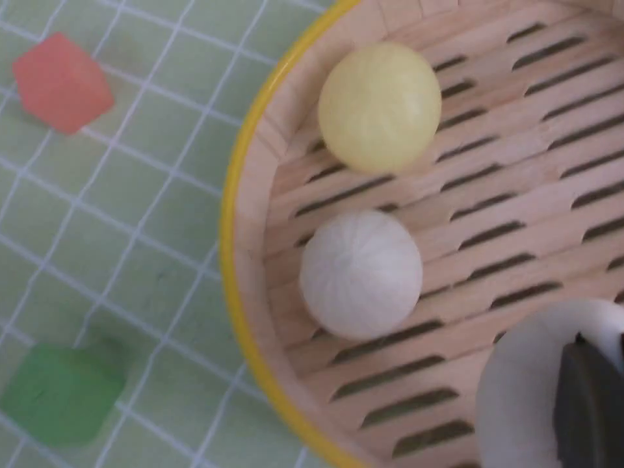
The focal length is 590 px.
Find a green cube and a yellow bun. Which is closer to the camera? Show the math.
Green cube: at (64, 387), depth ≈ 30.4 cm
Yellow bun: at (379, 108), depth ≈ 27.3 cm
Depths: 27.3 < 30.4
Closer: yellow bun
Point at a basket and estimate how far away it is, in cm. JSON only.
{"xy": [587, 190], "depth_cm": 27.3}
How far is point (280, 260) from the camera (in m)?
0.300
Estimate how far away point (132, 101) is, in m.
0.388
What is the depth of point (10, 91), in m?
0.421
